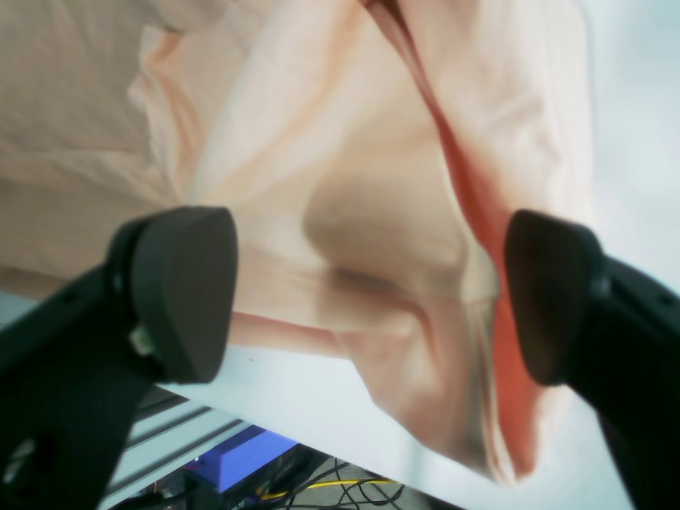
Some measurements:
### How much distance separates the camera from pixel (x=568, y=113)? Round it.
Approx. 14 cm

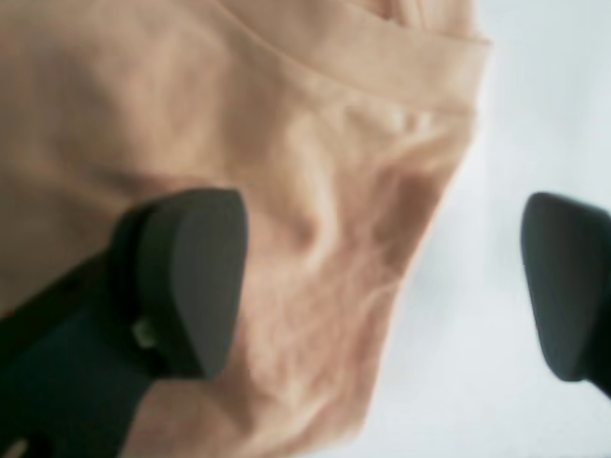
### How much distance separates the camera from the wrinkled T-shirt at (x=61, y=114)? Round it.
Approx. 14 cm

